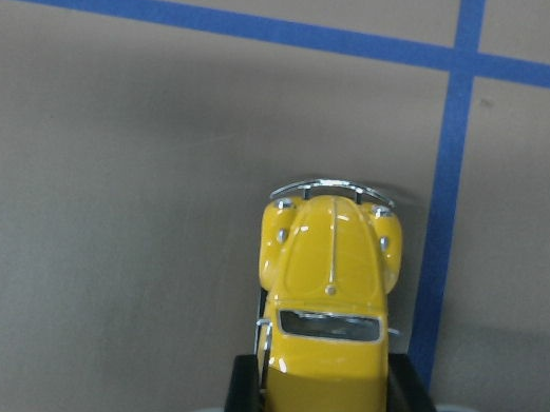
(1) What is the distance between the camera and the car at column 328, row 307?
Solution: ~14.4 centimetres
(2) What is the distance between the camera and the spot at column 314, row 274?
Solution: ~14.8 centimetres
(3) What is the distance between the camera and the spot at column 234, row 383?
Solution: ~13.8 centimetres
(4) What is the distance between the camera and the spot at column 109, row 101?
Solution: ~20.2 centimetres
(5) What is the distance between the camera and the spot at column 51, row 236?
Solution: ~19.6 centimetres
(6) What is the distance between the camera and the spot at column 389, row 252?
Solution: ~16.0 centimetres
